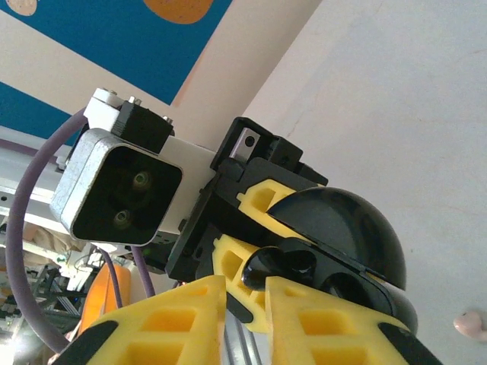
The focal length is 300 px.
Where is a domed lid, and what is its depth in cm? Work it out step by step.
Position in the image: (342, 220)
Edge pixels: (294, 194), (404, 261)
Span in the image = √((404 − 294)² + (261 − 194)²) = 129 px
Physical span ≈ 3.4 cm
Distance from the camera = focal length × physical span / span in the image = 300 × 3.4 / 129 = 7.9 cm
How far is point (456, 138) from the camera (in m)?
0.256
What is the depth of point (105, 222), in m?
0.119
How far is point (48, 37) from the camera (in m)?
0.543
